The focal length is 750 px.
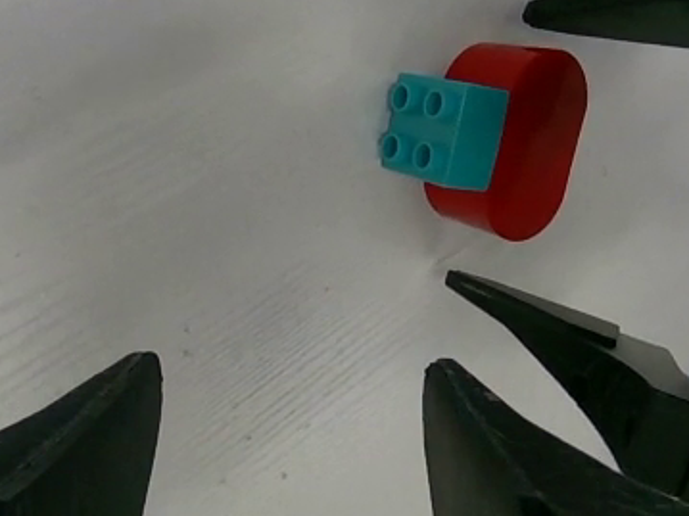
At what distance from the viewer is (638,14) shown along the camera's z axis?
22.6 cm

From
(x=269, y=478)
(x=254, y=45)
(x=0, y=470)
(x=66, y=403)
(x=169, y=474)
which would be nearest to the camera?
(x=0, y=470)

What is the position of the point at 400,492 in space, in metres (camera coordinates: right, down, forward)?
(0.023, 0.096, 0.307)

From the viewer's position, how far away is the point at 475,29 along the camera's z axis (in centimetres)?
25.9

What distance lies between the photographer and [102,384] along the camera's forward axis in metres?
0.123

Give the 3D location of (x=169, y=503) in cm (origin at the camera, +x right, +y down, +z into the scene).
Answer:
(-5.8, 8.1, 24.2)

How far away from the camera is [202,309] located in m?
0.228

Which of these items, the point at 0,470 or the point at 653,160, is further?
the point at 653,160

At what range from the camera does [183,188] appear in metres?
0.213

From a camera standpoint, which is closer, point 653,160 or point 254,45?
point 254,45

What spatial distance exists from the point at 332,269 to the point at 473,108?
6.9cm

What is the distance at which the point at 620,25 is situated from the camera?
0.242 metres

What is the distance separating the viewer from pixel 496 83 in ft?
0.779

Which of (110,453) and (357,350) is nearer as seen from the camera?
(110,453)

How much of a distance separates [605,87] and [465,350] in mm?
119

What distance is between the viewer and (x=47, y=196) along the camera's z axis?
0.629ft

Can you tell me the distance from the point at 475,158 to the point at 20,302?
0.137 meters

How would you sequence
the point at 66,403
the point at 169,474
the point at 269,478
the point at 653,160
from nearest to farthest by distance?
the point at 66,403 → the point at 169,474 → the point at 269,478 → the point at 653,160

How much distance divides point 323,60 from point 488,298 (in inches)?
3.65

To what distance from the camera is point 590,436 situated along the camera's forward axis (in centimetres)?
37.8

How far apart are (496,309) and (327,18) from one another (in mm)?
105

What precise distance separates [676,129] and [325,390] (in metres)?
0.202

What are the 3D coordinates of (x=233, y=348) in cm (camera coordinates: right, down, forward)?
(-3.6, 2.9, 23.9)
